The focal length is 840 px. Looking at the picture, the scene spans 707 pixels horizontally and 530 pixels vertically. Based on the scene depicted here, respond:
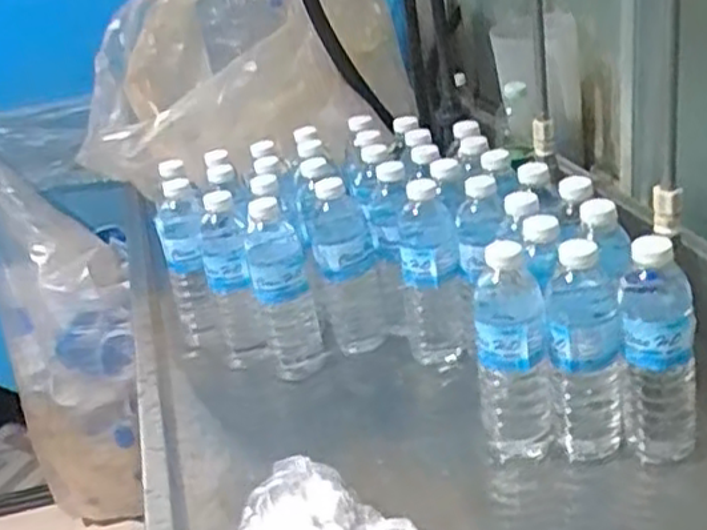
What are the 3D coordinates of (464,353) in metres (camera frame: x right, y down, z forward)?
(0.124, 0.099, 0.944)

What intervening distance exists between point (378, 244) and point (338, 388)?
0.167 m

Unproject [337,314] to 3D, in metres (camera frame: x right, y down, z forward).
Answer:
(-0.019, 0.059, 0.992)

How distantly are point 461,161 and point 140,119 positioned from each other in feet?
1.714

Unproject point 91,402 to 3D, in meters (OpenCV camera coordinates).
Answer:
(-0.578, 0.304, 1.870)

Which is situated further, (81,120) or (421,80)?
(81,120)

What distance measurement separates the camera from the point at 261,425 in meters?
0.926

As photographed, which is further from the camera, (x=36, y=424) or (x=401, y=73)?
(x=36, y=424)

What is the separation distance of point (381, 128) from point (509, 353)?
43.9 centimetres

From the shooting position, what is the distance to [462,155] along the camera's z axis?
0.961m

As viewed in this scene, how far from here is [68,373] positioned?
1.856 metres

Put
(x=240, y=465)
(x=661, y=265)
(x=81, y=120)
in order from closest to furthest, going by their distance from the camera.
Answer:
(x=661, y=265)
(x=240, y=465)
(x=81, y=120)

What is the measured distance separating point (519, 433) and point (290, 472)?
8.63 inches

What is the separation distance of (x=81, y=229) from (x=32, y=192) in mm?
243

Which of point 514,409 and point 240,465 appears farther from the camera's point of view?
point 240,465

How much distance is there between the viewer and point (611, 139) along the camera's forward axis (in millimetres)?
1285

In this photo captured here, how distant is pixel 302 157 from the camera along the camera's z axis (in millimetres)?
1006

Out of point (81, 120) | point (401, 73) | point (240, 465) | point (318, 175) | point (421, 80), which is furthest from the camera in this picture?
point (81, 120)

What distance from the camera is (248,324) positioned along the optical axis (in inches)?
39.73

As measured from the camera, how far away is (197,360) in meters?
1.065

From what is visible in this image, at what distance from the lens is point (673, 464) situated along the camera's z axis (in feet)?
2.438

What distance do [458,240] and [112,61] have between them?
4.163ft

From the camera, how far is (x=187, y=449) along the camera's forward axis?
2.855ft
